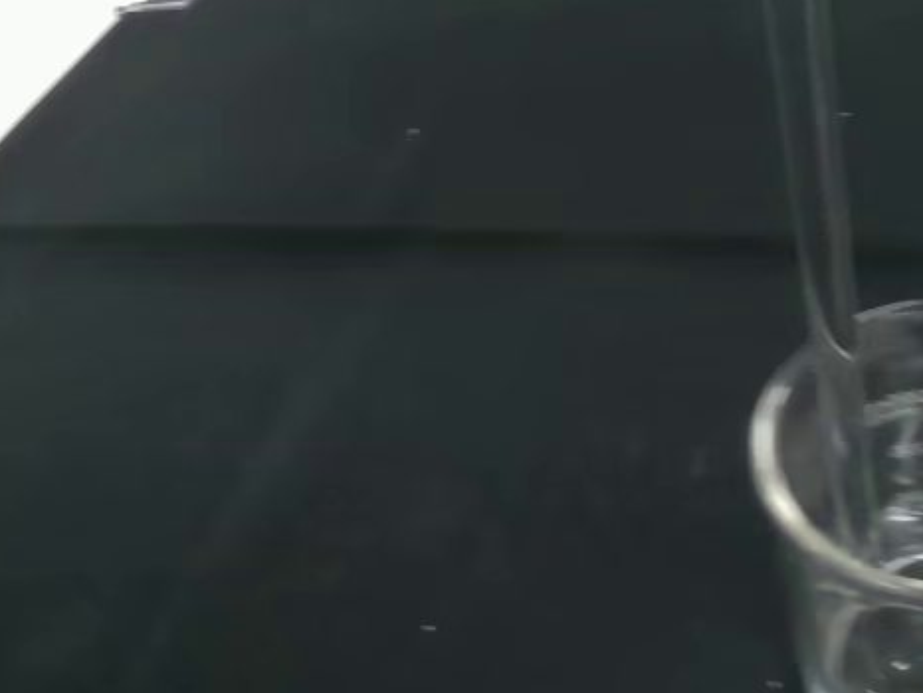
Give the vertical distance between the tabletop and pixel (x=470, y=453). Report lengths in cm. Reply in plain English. Its height is 0.0 cm.
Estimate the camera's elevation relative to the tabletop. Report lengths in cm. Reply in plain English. The camera is at 27.4 cm.
